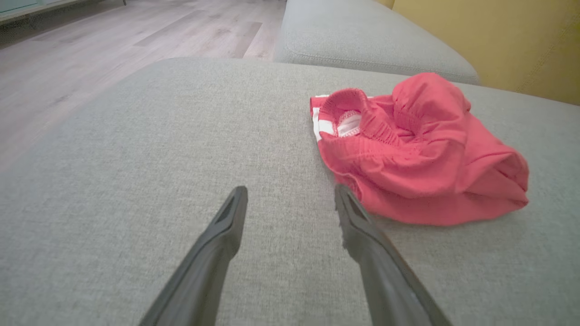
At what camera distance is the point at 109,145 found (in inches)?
7.89

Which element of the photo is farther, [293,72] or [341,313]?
[293,72]

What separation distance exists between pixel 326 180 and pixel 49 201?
0.701 ft

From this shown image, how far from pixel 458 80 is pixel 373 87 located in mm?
405

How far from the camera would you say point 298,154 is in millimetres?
201

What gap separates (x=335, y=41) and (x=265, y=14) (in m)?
2.222

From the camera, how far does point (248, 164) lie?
0.190 metres

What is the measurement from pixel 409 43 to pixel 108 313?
76.4 centimetres

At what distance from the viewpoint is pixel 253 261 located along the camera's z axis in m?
0.139

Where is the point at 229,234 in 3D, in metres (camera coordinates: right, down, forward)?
(-0.021, 0.022, 0.079)

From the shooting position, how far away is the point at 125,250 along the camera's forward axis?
13.8 centimetres

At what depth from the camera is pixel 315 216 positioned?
0.161m

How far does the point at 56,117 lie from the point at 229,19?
1784 mm

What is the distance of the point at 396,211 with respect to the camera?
146 millimetres

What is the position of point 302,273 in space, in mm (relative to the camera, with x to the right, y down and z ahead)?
(8, 62, 137)

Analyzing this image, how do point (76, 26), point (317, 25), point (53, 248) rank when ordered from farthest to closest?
point (76, 26) → point (317, 25) → point (53, 248)

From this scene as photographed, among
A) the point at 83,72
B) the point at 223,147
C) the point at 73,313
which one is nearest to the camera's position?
the point at 73,313

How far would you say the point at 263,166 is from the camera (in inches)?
7.44

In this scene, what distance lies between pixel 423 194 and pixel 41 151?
32.6cm

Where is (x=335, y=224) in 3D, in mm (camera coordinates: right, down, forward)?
(33, 37, 158)

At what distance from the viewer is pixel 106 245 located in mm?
140

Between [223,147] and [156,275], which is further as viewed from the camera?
[223,147]
